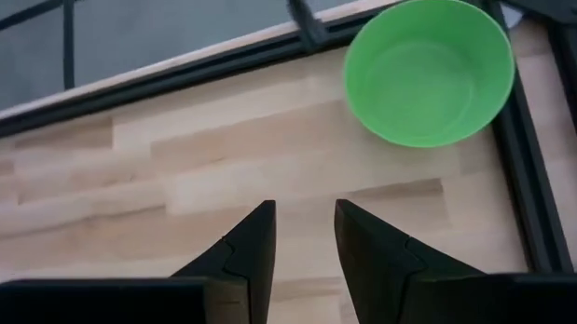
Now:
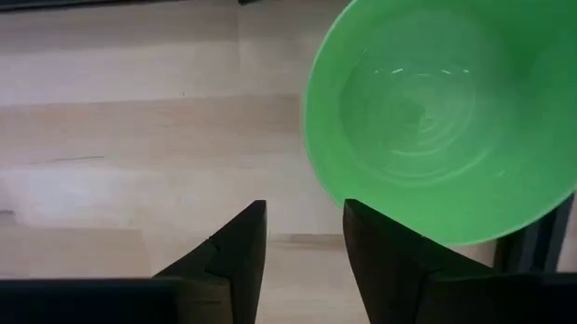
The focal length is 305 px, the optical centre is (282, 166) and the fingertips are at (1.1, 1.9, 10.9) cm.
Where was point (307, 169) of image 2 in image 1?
[357, 143]
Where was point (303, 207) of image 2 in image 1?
[359, 170]
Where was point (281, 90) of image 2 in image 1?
[333, 98]
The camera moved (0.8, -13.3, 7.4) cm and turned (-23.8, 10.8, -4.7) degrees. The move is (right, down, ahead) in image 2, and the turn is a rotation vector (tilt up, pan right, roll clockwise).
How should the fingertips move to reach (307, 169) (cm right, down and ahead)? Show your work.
In image 1: (357, 143)
Lens distortion: small
Corrected for the turn = (357, 143) rotated by (23.8, -10.8, 4.7) degrees = (310, 11)
Shift in y = 11 - 169 = -158 px
Pixels from centre = 11 - 166 = -155 px
Depth = (focal length · move down - pixels from centre · move ahead) / shift = (305 · (-13.3) - (-155) · 7.4) / (-158) = (-4056.5 - (-1147)) / (-158) = -2909.5 / (-158) = 18.4 cm
Right of the camera = (x - centre x) · depth / focal length = (307 - 282) · 18.4 / 305 = 1.5 cm
Down from the camera = (y - centre y) · depth / focal length = (169 - 166) · 18.4 / 305 = 0.2 cm
Offset = (right, down, depth) - fingertips = (1.5, 0.2, 18.4) - (1.1, 1.9, 10.9) = (0.4, -1.7, 7.5) cm
Between the fingers? no
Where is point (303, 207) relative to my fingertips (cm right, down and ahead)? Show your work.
In image 1: (359, 170)
Lens distortion: small
Corrected for the turn = (359, 170) rotated by (23.8, -10.8, 4.7) degrees = (308, 42)
Shift in y = 42 - 207 = -165 px
Pixels from centre = 42 - 166 = -124 px
Depth = (focal length · move down - pixels from centre · move ahead) / shift = (305 · (-13.3) - (-124) · 7.4) / (-165) = (-4056.5 - (-917.6)) / (-165) = -3138.9 / (-165) = 19.0 cm
Right of the camera = (x - centre x) · depth / focal length = (303 - 282) · 19.0 / 305 = 1.3 cm
Down from the camera = (y - centre y) · depth / focal length = (207 - 166) · 19.0 / 305 = 2.6 cm
Offset = (right, down, depth) - fingertips = (1.3, 2.6, 19.0) - (1.1, 1.9, 10.9) = (0.2, 0.7, 8.1) cm
Between the fingers? no
